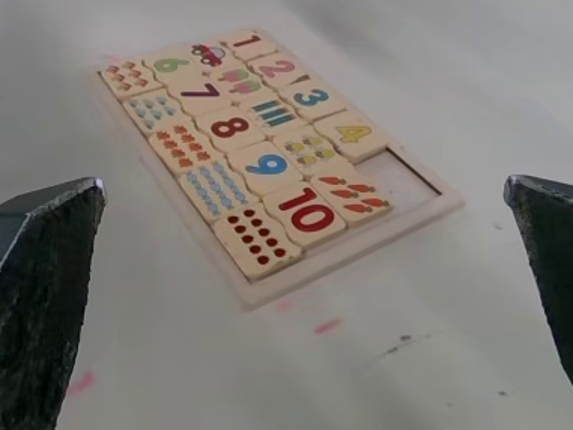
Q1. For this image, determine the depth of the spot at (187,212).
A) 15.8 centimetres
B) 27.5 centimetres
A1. B

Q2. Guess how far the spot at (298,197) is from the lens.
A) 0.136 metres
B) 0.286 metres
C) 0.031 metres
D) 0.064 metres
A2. B

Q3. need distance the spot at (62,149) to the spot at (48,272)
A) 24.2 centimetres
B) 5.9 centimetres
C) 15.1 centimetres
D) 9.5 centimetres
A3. A

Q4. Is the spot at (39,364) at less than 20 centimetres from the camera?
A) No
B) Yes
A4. B

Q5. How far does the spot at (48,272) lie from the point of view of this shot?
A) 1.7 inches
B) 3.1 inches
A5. B

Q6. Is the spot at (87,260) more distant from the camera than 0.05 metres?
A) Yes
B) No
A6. A

